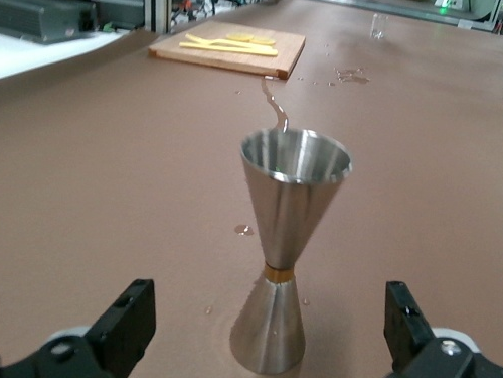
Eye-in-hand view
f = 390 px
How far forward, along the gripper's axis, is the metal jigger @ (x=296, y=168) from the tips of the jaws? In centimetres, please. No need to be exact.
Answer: About 2 centimetres along the axis.
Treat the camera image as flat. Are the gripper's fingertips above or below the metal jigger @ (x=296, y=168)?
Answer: In the camera image, the gripper's fingertips are below the metal jigger @ (x=296, y=168).
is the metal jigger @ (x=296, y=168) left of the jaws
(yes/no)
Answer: No.
